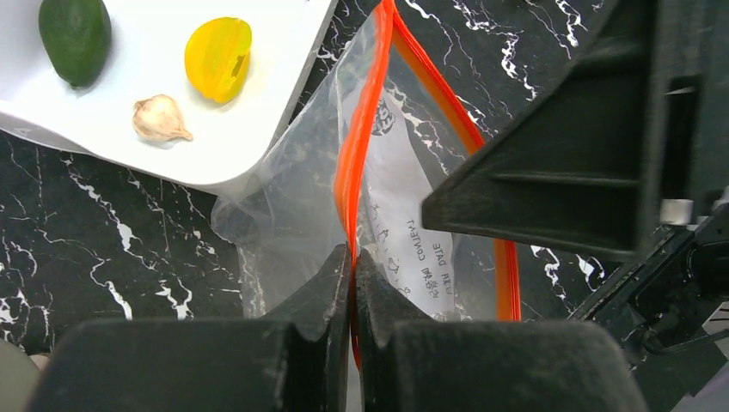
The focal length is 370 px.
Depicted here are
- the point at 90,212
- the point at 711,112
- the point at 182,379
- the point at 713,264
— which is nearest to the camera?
the point at 182,379

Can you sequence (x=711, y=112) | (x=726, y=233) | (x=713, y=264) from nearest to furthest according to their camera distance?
(x=711, y=112) < (x=713, y=264) < (x=726, y=233)

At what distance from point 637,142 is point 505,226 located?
4.9 centimetres

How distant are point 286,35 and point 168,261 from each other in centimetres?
28.4

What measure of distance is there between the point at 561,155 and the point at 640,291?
389mm

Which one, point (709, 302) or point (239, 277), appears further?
point (709, 302)

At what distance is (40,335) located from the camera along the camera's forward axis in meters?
0.332

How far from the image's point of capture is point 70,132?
0.237m

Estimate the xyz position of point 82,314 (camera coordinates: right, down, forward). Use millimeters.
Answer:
(-255, 98, 341)

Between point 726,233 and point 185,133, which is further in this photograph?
point 726,233

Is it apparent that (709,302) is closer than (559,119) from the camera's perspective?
No

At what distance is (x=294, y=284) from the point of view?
14.04 inches

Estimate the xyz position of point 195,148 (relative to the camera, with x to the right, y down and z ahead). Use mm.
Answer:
(-170, -65, 389)

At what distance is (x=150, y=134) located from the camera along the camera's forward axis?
0.356m

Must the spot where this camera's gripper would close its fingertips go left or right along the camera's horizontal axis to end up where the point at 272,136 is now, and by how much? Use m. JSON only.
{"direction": "left", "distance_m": 0.056}

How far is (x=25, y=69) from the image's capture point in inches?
14.46

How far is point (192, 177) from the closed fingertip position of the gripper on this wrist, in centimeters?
14.2

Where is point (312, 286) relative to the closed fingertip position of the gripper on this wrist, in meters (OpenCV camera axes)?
(-0.010, 0.002, -0.048)

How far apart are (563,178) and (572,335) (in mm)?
105

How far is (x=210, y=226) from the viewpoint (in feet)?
1.225

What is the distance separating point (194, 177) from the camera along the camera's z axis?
0.238m

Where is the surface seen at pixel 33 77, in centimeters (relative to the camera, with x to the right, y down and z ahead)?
(-33.1, -13.5, 37.5)

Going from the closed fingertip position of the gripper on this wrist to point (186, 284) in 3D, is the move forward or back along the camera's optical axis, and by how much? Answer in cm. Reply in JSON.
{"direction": "forward", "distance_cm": 20.8}

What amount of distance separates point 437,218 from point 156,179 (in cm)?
32.8

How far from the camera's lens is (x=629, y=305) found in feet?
1.337

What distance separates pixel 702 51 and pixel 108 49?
0.475m

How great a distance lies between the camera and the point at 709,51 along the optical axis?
3.79 inches
